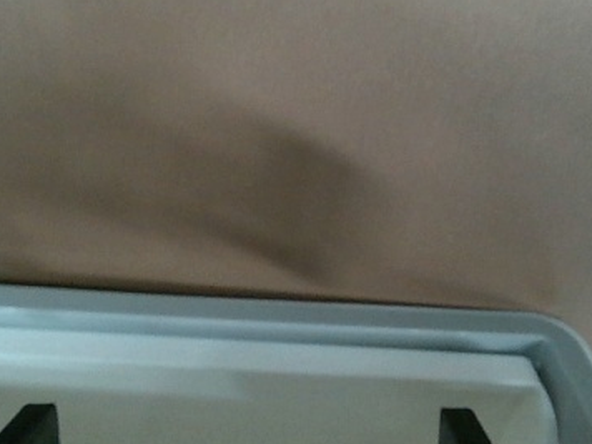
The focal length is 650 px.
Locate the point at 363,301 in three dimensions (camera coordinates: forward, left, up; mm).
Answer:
(222, -23, -27)

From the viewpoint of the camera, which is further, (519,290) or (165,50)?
(519,290)

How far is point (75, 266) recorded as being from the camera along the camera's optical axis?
8.39 inches

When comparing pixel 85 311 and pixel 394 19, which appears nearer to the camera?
pixel 394 19

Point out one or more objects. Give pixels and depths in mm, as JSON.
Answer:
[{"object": "drawer", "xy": [168, 351], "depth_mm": 201}]

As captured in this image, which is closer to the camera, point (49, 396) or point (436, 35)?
point (436, 35)

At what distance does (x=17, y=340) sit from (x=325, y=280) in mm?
99

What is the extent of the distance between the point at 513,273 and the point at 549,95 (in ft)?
0.210

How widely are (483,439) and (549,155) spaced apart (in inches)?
3.59

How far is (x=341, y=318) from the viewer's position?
0.211 meters

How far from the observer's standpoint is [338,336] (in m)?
0.209

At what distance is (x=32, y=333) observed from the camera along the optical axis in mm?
201

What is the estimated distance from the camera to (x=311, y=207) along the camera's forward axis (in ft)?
0.655

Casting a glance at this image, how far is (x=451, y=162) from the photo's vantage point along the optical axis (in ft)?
0.625

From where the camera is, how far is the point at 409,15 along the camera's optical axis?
0.165m

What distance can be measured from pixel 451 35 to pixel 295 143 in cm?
5.2

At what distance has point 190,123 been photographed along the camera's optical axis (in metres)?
0.183

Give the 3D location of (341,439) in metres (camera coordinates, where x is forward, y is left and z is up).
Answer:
(0.231, -0.016, -0.077)
